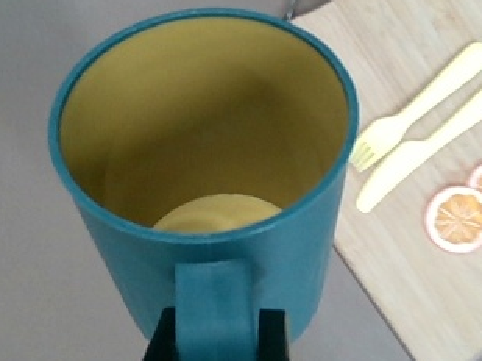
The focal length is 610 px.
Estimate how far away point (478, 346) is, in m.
0.527
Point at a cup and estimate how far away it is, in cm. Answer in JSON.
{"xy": [202, 132], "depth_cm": 21.1}
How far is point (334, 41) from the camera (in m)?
0.507
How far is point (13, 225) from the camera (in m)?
0.477
